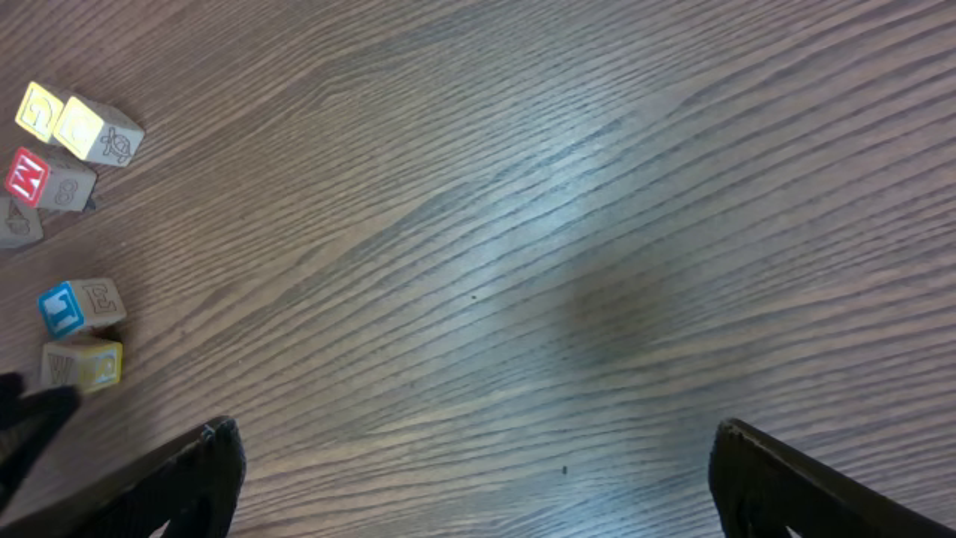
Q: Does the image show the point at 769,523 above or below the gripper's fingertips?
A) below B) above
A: A
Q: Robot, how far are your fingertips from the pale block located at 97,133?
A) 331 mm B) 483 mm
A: A
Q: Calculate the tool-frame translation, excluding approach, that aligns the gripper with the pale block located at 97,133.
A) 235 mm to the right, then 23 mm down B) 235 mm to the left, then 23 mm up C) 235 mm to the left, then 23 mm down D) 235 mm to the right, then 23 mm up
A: B
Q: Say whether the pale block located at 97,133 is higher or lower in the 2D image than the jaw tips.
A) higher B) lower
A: A
